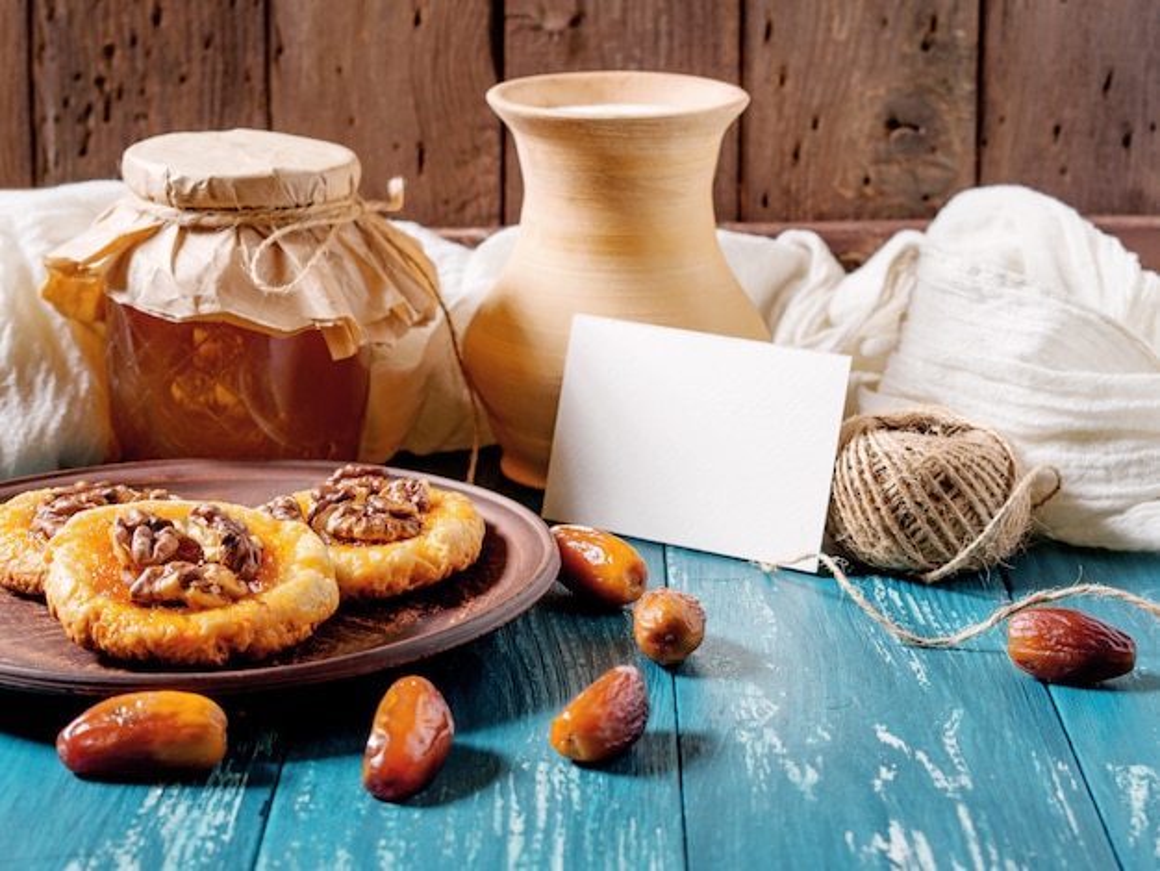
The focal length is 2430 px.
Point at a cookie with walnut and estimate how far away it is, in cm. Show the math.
Position in the image: (186, 582)
Opposite edges: (45, 579), (338, 590)
Size in pixels = √((338 − 45)² + (590 − 579)²) = 293 px
Actual size ≈ 8.0 cm
Depth = focal length × actual size ÷ size in pixels = 2430 × 8.0 ÷ 293 = 66.3 cm
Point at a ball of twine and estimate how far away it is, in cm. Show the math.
Position in the image: (929, 493)
Opposite edges: (834, 482), (1049, 497)
Size in pixels = √((1049 − 834)² + (497 − 482)²) = 216 px
Actual size ≈ 6.8 cm
Depth = focal length × actual size ÷ size in pixels = 2430 × 6.8 ÷ 216 = 76.5 cm
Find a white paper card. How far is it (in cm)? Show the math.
Position in the image: (695, 438)
Opposite edges: (558, 416), (832, 467)
Size in pixels = √((832 − 558)² + (467 − 416)²) = 279 px
Actual size ≈ 9.1 cm
Depth = focal length × actual size ÷ size in pixels = 2430 × 9.1 ÷ 279 = 79.3 cm
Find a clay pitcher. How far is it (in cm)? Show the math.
Position in the image: (601, 236)
Opposite edges: (504, 473), (668, 76)
Size in pixels = √((668 − 504)² + (473 − 76)²) = 430 px
Actual size ≈ 14.6 cm
Depth = focal length × actual size ÷ size in pixels = 2430 × 14.6 ÷ 430 = 82.5 cm
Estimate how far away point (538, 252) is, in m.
0.839
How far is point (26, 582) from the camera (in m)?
0.695
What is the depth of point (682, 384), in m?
0.797
